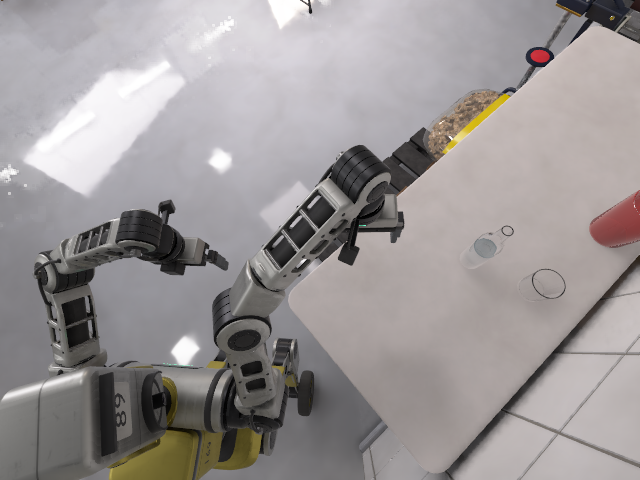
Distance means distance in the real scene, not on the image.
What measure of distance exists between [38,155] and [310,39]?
2415 millimetres

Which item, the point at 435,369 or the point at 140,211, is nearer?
the point at 140,211

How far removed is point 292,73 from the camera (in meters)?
2.448

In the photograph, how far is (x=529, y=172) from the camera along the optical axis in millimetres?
1001

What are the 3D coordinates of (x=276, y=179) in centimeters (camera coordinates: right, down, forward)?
(-30.6, -42.6, 212.1)

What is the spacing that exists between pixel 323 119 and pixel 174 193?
3.998 feet

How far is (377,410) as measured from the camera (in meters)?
0.811

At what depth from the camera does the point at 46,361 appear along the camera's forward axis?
184.1 cm

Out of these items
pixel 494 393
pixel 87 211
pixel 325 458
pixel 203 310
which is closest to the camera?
pixel 494 393

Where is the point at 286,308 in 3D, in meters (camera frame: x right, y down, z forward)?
(-0.201, 0.411, 1.806)

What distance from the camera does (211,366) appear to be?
3.829ft

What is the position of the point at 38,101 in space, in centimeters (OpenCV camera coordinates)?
(-246.3, -121.2, 263.4)

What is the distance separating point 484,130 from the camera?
1.073m

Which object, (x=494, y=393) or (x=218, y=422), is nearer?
(x=218, y=422)

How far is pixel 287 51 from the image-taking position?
8.331 feet

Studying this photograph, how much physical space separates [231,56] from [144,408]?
9.324 ft

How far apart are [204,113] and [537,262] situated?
2.420 metres

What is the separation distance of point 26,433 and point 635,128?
1.659 meters

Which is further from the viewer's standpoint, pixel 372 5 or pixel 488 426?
pixel 372 5

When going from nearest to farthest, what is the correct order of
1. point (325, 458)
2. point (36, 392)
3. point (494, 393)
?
point (36, 392) → point (494, 393) → point (325, 458)

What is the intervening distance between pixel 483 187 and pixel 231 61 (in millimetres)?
2439

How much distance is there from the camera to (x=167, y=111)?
2.443m

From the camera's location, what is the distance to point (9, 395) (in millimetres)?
350
